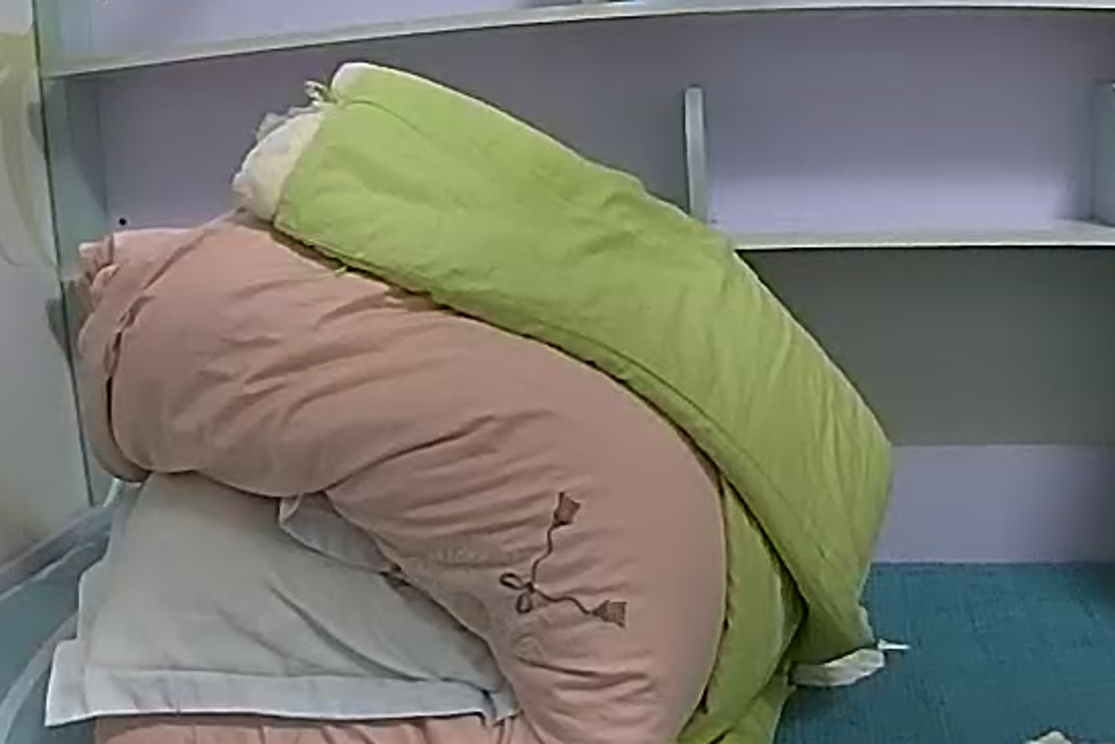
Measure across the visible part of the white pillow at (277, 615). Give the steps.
Real size ≈ 16.3 cm
Endpoints: (276, 508), (278, 717)
Size in the image = √((278 - 276)² + (717 - 508)²) = 209 px
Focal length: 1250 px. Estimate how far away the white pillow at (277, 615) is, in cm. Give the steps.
Distance = focal length × real size / size in the image = 1250 × 16.3 / 209 = 97.5 cm
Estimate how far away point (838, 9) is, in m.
1.153
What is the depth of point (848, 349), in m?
1.348
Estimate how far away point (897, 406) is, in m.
1.348
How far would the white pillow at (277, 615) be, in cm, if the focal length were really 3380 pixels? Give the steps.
Distance = focal length × real size / size in the image = 3380 × 16.3 / 209 = 263.6 cm
